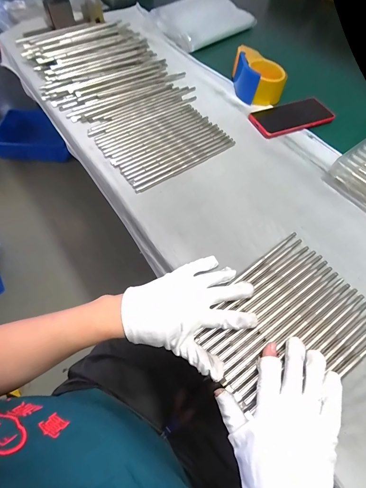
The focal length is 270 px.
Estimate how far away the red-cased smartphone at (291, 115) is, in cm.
55.1
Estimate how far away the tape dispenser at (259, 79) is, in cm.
59.3
